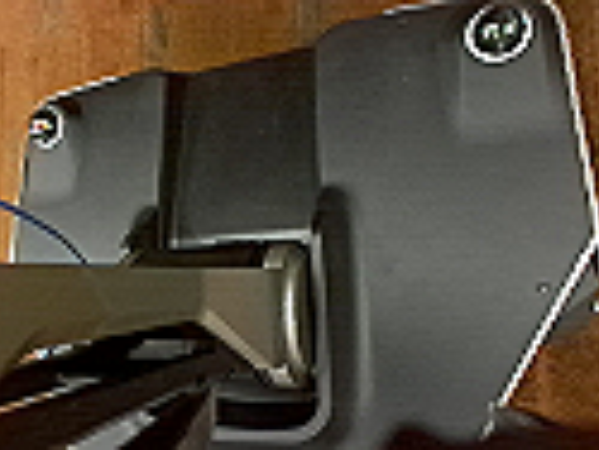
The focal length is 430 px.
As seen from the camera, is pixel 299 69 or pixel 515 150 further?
pixel 299 69

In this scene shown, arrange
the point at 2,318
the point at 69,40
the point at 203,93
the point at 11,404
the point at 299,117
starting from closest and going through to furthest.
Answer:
the point at 2,318 → the point at 11,404 → the point at 299,117 → the point at 203,93 → the point at 69,40

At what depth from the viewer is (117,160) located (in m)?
0.522

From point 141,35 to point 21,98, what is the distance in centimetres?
34.1

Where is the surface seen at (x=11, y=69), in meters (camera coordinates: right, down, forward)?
(-0.666, -0.362, 0.982)

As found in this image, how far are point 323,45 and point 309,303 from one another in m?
0.267

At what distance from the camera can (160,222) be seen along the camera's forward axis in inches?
19.32

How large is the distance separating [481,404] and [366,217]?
180mm

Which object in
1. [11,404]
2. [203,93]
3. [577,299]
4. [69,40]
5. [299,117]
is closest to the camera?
[11,404]

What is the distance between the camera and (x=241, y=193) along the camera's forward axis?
48.3 cm

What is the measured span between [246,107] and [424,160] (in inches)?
8.66

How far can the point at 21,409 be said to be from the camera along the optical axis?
17.1cm

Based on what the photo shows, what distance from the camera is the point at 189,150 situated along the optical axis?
0.524 meters

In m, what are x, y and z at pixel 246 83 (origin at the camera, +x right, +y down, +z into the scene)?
(-0.063, -0.169, 0.516)

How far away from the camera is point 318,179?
0.433 meters

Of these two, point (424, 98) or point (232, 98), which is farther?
point (232, 98)

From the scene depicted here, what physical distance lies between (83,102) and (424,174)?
439mm

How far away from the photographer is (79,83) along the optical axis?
91.2 centimetres

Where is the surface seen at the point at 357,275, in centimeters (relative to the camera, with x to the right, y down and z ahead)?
(5.2, 4.5, 39.2)

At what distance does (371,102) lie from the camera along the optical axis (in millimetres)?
425

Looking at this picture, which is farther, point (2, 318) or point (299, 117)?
point (299, 117)

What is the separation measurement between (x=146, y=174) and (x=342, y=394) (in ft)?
1.075

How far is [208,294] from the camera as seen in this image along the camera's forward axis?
264mm
